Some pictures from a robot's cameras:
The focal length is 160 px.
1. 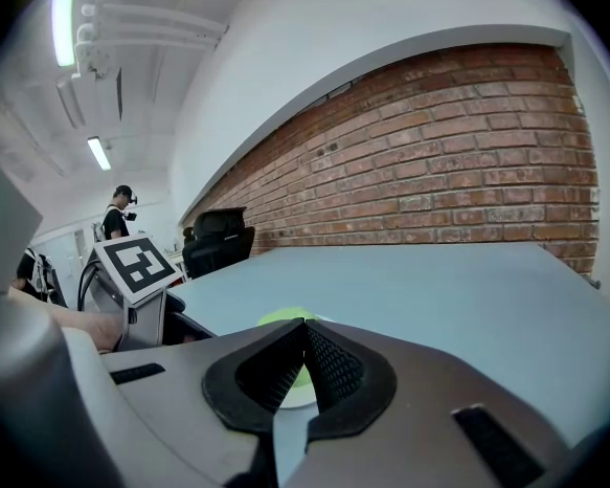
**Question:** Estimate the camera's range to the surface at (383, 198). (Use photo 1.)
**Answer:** 52.6 cm

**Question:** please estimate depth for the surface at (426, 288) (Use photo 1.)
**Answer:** 25.7 cm

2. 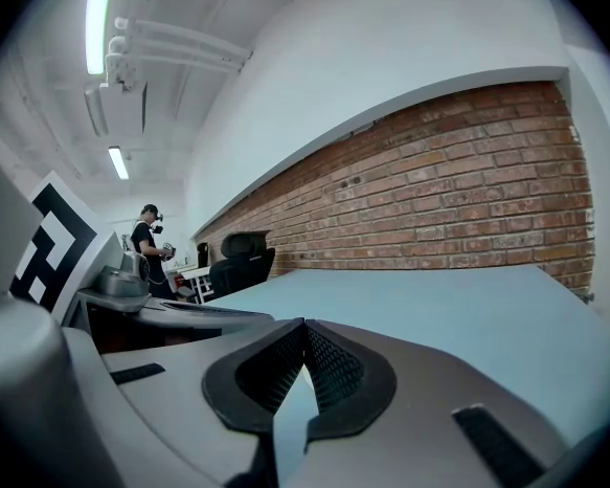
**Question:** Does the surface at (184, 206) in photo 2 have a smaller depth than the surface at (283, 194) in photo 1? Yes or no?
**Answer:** no

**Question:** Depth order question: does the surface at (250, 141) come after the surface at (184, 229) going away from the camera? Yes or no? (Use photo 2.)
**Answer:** no

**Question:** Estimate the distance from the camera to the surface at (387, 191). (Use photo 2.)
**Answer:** 59.9 cm

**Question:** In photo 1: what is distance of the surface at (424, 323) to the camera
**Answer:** 18.3 cm

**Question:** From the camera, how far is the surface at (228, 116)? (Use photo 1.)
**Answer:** 80.0 cm

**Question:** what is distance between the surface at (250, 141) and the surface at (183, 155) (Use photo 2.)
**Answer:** 280.3 cm

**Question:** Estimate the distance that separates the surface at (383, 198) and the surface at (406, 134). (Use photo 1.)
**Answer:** 23.8 cm

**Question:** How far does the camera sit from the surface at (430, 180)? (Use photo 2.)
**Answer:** 47.7 cm

